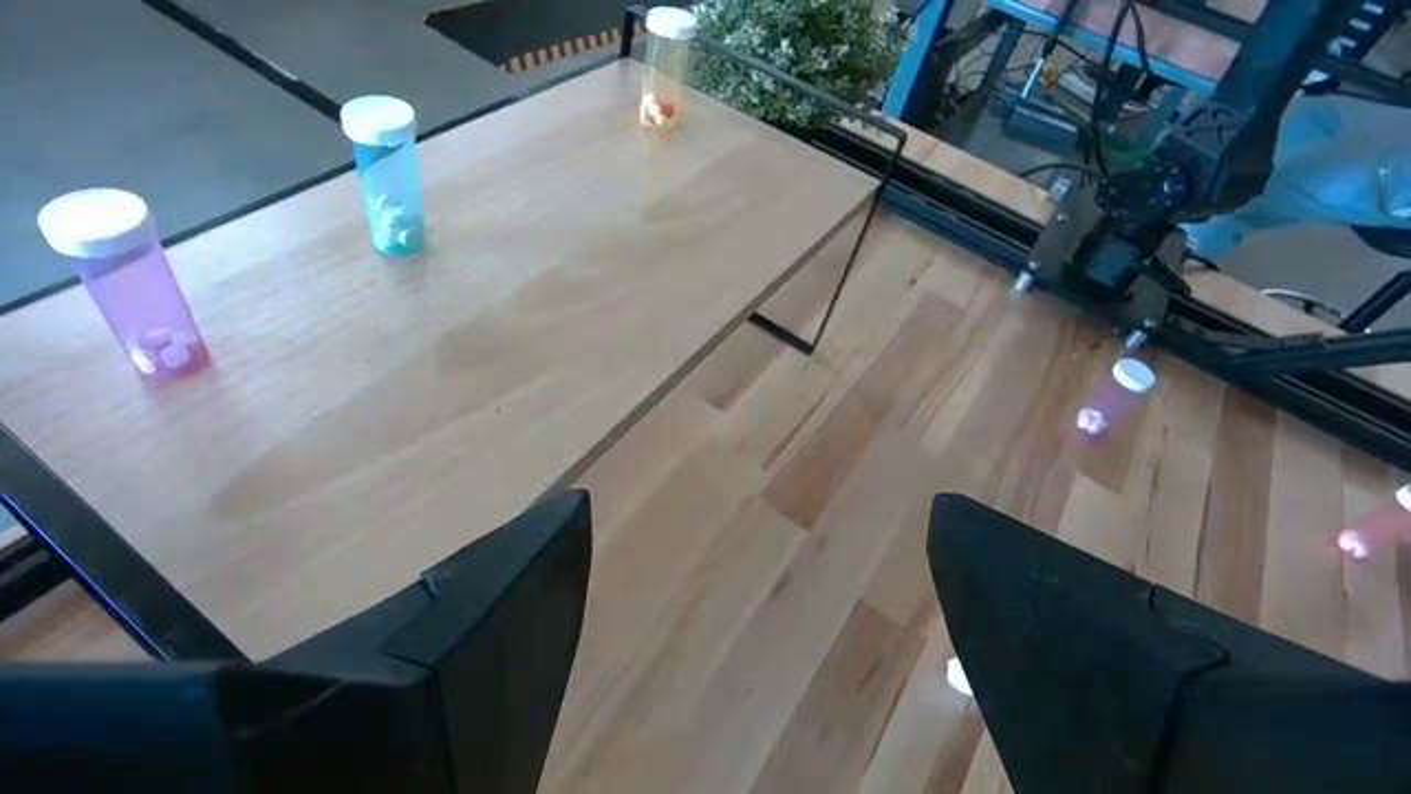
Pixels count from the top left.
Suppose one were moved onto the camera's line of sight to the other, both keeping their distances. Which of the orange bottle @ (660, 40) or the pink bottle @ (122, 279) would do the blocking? the pink bottle
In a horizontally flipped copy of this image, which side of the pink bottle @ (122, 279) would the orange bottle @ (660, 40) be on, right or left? left
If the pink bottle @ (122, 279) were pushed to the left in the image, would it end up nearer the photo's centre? no
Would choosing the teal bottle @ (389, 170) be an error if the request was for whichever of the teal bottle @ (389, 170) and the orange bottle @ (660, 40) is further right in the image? yes
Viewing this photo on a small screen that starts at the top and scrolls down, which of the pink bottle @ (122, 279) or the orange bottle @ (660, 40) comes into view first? the orange bottle
